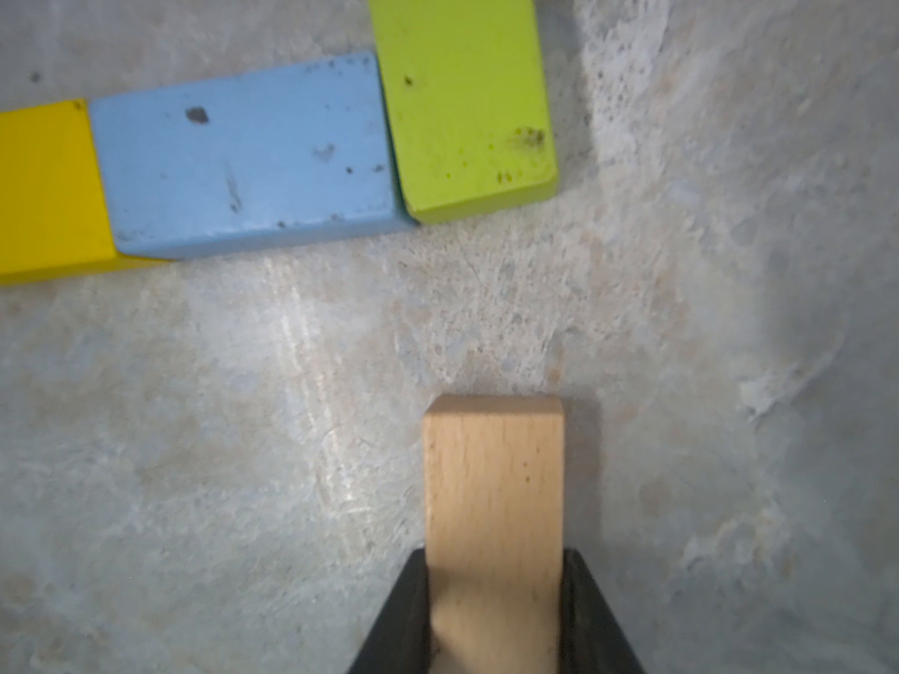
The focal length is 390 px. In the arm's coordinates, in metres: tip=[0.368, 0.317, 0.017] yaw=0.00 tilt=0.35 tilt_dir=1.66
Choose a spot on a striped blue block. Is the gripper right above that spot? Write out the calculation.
Striped blue block: at (252, 161)
Where the gripper would land: (507, 572)
Error right in the image ≈ -0.051 m
Error up in the image ≈ 0.087 m
Image right, in the arm's axes = (cos(yaw), sin(yaw)) = (cos(0.00), sin(0.00)) = (1.000, 0.000)
Image up, in the arm's axes = (-sin(yaw), cos(yaw)) = (0.000, 1.000)
Move = error right · image right + error up · image up = -0.051 · (1.000, 0.000) + 0.087 · (0.000, 1.000) = (-0.051, 0.087) m
Goal = tip + move = (0.368, 0.317) + (-0.051, 0.087) = (0.317, 0.404) m
Length of the move = √((-0.051)² + 0.087²) = 0.101 m
Lined up (within 0.02 m)? 0.101 ≥ 0.02, so no
